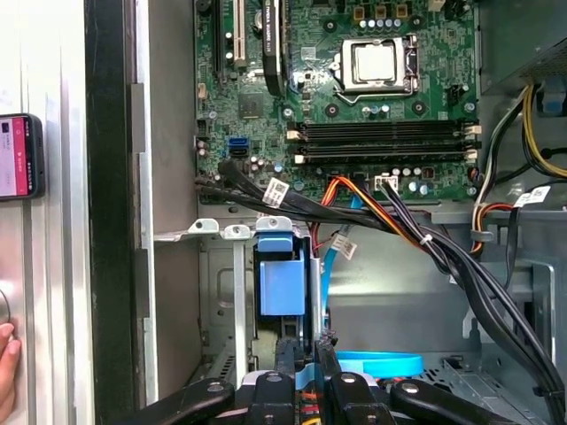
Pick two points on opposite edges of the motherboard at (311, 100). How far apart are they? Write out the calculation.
Physical span ≈ 24.4 cm
Opposite edges: (197, 100), (476, 100)
Span in the image = 476 - 197 = 279 px
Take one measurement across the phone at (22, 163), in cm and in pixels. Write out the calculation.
Physical span ≈ 7.9 cm
Opposite edges: (22, 113), (22, 198)
Span in the image = 198 - 113 = 85 px
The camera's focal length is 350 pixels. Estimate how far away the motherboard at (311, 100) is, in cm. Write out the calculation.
Depth = focal length * physical span / span in the image = 350 * 24.4 / 279 = 30.6 cm
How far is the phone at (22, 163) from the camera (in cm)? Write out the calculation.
Depth = focal length * physical span / span in the image = 350 * 7.9 / 85 = 32.5 cm
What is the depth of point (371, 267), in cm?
32.3
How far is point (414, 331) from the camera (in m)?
0.322
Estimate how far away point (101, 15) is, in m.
0.153
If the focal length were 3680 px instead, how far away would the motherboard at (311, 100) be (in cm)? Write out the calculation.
Depth = focal length * physical span / span in the image = 3680 * 24.4 / 279 = 321.8 cm
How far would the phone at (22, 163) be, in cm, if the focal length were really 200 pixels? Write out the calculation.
Depth = focal length * physical span / span in the image = 200 * 7.9 / 85 = 18.6 cm
